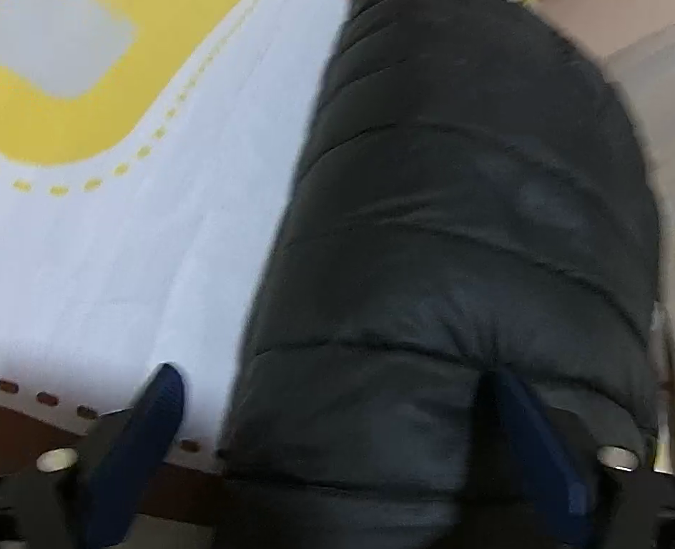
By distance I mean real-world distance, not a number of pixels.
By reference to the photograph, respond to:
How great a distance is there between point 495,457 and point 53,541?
100 mm

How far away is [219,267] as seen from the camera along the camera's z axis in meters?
0.161

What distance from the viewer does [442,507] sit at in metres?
0.098

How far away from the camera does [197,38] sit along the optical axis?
0.188 m

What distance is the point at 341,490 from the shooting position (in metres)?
0.101

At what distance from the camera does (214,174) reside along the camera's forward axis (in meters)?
0.172

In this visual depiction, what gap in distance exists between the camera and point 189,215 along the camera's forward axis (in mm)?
159

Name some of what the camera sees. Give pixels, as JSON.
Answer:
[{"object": "black puffer jacket", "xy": [453, 235]}]

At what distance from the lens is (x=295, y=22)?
0.246 metres

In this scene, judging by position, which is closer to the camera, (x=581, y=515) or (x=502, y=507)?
(x=581, y=515)

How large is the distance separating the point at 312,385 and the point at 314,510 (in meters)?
0.034

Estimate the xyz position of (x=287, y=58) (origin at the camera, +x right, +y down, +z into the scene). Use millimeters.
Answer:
(-28, -122, 228)

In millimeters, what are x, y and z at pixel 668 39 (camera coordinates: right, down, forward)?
(843, -582, 757)

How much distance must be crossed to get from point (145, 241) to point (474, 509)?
13.3 centimetres

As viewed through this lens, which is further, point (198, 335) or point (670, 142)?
point (670, 142)

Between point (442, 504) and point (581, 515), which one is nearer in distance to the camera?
point (581, 515)

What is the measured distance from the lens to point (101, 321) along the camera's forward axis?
12.5cm

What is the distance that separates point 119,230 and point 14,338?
5.3 centimetres
